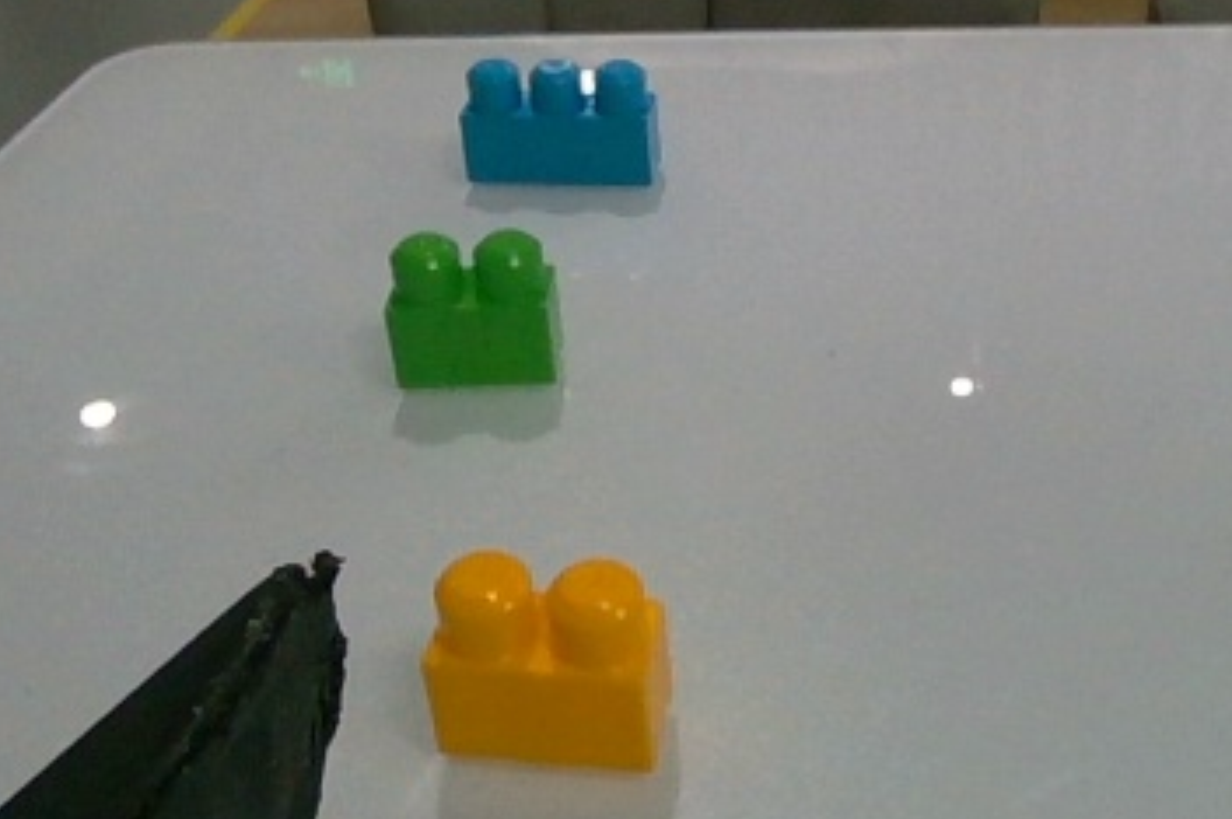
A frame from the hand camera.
**Question:** i wonder if the yellow block is wider than 4 cm
**Answer:** yes

**Question:** In this picture, how far from the camera is the yellow block? A rough figure will do.
**Answer:** 38 cm

